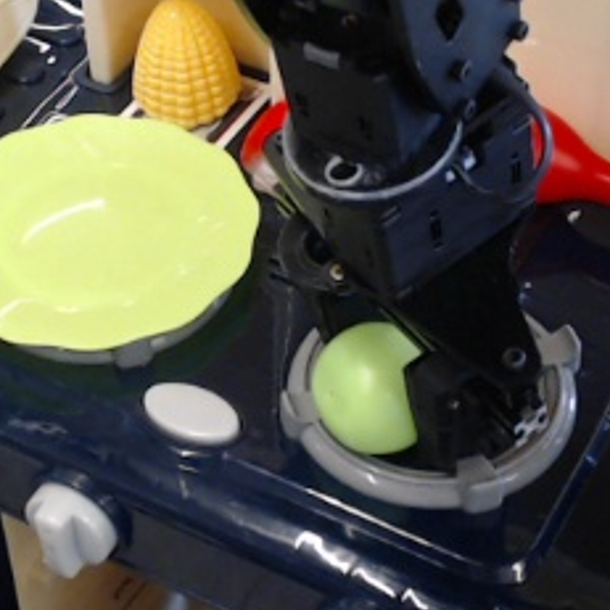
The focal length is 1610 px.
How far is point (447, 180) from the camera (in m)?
0.356
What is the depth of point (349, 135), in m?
0.338
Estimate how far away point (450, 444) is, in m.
0.397
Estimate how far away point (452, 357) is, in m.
0.370
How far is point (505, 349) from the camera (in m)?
0.367
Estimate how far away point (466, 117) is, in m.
0.337
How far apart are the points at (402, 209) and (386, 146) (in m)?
0.024
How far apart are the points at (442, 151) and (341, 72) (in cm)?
3.4
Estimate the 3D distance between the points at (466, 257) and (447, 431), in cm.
4.3
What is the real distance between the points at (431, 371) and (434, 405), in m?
0.008
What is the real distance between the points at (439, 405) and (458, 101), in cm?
8.2
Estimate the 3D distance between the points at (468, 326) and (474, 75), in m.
0.066
